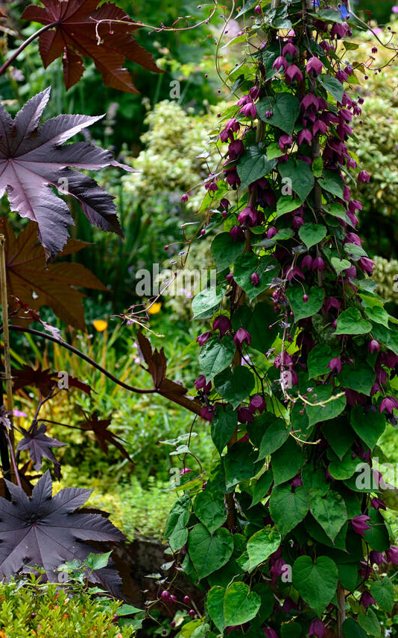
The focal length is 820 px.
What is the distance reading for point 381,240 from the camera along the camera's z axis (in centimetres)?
504

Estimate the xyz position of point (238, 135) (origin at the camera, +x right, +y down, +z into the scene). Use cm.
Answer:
(10, -45, 201)

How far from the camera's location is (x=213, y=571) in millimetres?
1966

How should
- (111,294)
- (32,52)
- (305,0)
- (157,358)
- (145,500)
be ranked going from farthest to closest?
1. (32,52)
2. (111,294)
3. (145,500)
4. (157,358)
5. (305,0)

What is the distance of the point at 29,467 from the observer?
255 cm

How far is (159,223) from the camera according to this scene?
4948 mm

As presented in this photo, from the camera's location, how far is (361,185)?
13.5ft

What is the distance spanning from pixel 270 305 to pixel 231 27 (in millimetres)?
3487

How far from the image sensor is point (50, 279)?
2369mm

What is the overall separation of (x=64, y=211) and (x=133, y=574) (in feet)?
5.50

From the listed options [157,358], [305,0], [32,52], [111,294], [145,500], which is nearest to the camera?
[305,0]

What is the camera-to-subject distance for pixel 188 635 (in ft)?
7.76

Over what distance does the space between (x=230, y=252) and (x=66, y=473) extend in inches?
72.7

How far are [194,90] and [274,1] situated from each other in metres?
4.29

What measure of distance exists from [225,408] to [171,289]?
2232mm

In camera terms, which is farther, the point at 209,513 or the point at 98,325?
the point at 98,325

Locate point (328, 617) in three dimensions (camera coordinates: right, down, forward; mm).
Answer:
(329, 762, 2097)

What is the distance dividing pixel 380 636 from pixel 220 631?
444 millimetres

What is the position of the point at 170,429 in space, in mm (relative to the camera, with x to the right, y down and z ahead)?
(-129, 492, 3650)

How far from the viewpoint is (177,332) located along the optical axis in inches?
182

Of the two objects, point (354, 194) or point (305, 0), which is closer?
point (305, 0)

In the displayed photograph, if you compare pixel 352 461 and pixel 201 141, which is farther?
pixel 201 141

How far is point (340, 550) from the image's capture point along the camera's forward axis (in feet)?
6.34
